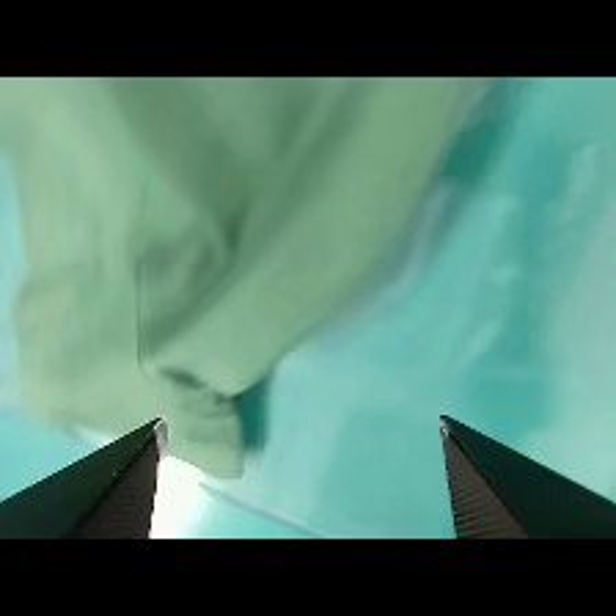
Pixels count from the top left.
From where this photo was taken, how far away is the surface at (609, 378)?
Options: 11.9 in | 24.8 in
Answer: 11.9 in
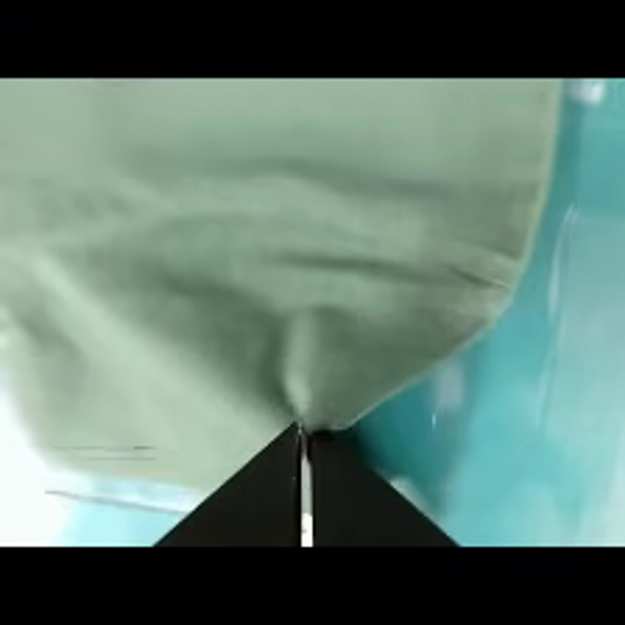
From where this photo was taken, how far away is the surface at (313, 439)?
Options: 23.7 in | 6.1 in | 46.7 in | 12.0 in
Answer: 6.1 in
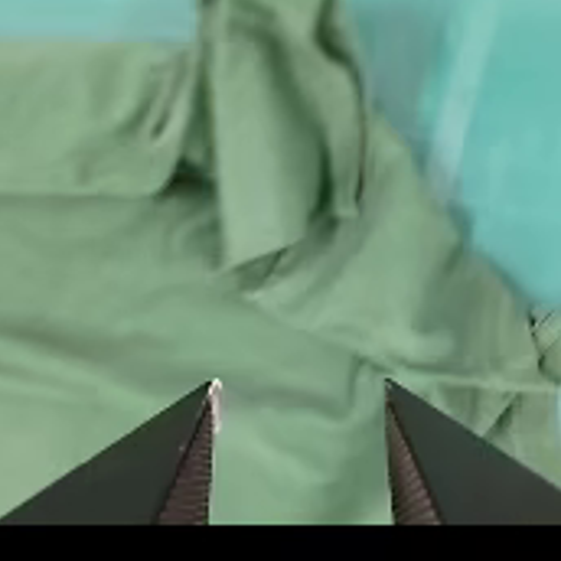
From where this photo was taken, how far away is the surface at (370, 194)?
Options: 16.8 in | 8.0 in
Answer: 16.8 in
